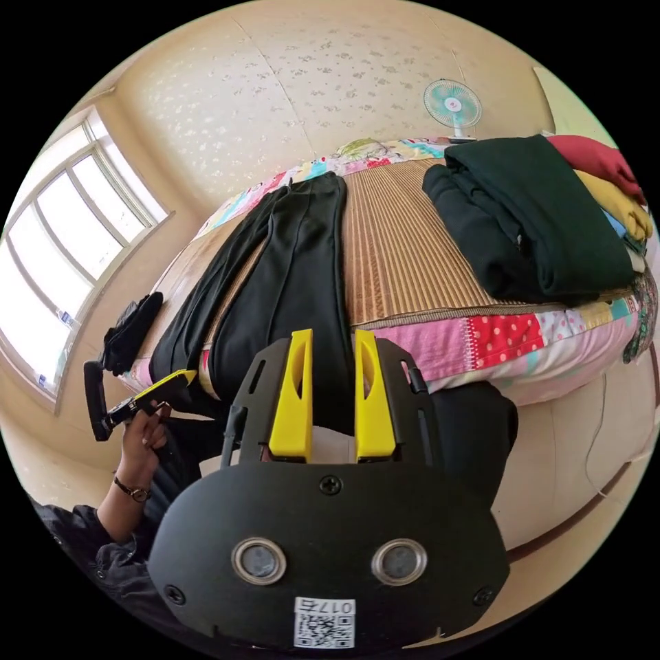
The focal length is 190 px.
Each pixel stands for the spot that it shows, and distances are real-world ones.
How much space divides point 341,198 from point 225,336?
49.6cm

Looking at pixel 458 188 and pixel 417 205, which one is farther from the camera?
pixel 417 205

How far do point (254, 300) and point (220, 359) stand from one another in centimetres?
11.9

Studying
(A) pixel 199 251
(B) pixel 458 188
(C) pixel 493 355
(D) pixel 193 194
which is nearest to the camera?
(C) pixel 493 355

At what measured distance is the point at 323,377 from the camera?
22.0 cm

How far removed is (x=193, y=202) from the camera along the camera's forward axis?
1328mm

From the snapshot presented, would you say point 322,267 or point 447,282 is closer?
point 447,282

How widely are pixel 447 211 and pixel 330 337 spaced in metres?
0.295

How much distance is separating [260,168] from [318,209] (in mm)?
1360

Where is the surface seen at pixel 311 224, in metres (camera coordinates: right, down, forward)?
(-0.048, -0.277, 0.429)

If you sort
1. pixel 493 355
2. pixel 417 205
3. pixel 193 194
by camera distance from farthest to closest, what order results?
pixel 193 194 → pixel 417 205 → pixel 493 355

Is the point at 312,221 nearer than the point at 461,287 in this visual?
No

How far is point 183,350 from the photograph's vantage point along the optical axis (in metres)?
0.319

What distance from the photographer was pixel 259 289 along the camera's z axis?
33.5 centimetres

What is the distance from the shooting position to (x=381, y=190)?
459 millimetres

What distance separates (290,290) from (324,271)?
0.065 metres

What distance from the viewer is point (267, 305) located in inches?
11.98

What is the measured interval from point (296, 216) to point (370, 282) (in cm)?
37.8

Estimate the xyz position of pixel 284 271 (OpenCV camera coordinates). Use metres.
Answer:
(-0.086, -0.122, 0.346)

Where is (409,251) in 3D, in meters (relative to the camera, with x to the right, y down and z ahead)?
(0.125, -0.134, 0.274)

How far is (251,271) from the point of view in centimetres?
38.2

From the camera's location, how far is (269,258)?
39.1 centimetres

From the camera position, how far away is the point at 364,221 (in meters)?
0.377
